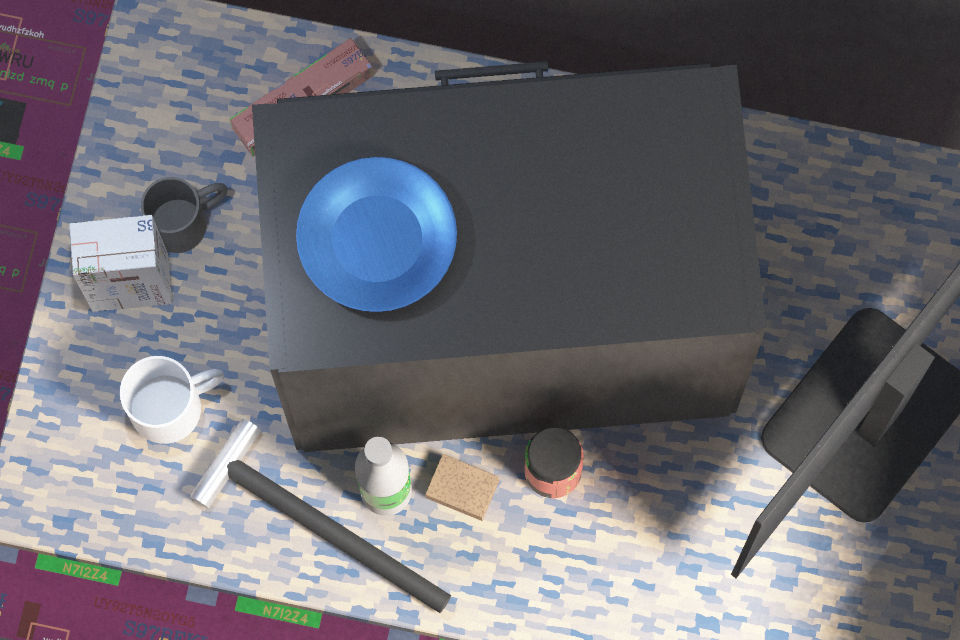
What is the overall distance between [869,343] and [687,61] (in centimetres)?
63.3

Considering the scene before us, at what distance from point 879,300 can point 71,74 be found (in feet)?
5.155

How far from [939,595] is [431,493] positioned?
60.1 cm

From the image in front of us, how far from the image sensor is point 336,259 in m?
3.096

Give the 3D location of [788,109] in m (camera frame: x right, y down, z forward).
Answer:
(0.425, -0.290, 4.058)

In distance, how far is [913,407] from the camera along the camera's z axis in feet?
11.362

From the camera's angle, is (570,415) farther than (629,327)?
Yes

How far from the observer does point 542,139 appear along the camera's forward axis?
3.132 m

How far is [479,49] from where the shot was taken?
4.091m

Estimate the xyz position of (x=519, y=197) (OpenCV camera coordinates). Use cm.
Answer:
(4.2, -13.0, 311.7)

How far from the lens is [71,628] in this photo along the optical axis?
14.264 ft

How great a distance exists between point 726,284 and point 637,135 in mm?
188

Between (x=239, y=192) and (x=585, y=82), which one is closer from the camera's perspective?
(x=585, y=82)

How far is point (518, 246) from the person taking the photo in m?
3.103

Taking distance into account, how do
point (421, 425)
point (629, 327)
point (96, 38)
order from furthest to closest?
point (96, 38) → point (421, 425) → point (629, 327)

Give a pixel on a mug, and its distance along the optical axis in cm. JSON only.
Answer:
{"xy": [179, 211], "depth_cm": 353.5}

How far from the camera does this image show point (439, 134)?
10.284ft

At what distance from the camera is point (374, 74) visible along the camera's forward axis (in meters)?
3.581
